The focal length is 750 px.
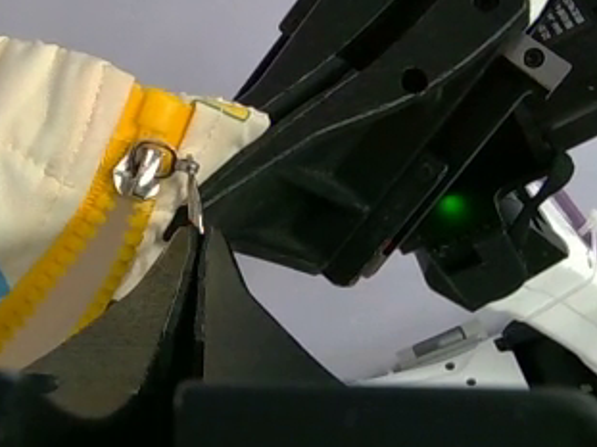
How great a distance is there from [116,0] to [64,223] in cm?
52.8

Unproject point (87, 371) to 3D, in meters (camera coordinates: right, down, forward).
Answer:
(-0.022, 0.016, 0.079)

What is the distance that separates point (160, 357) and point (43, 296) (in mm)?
82

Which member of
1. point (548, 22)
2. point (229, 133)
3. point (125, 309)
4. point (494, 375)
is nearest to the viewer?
point (125, 309)

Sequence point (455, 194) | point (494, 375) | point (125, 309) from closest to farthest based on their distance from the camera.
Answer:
1. point (125, 309)
2. point (455, 194)
3. point (494, 375)

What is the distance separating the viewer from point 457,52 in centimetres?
19.8

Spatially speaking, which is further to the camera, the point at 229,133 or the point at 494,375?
the point at 494,375

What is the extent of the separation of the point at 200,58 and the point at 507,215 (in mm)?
422

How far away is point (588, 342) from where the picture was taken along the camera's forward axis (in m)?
0.485

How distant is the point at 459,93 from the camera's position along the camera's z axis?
211 millimetres

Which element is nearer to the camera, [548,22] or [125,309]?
[125,309]

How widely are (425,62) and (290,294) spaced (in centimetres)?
67.7

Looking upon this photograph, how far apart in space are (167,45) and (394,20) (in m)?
0.504

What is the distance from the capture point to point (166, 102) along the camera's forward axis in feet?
0.584

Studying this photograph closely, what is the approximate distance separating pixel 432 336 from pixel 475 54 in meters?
0.740

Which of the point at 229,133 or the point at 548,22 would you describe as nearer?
the point at 229,133

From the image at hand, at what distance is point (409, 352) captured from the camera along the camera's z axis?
91.2 centimetres

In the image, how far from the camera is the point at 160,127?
0.174m

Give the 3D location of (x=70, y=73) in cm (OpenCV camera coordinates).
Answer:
(-5.7, -3.7, 17.9)

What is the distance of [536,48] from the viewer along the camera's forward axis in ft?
0.721

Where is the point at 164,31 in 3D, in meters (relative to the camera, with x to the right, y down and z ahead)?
(-0.122, -0.175, 0.665)

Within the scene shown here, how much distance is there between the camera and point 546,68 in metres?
0.220

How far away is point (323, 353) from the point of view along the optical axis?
91.4cm
